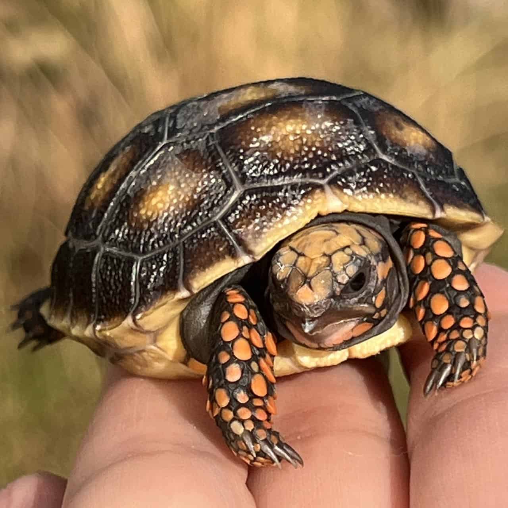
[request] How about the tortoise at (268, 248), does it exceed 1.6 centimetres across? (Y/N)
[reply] Y
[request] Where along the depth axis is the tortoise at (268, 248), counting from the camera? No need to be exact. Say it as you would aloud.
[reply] eleven centimetres
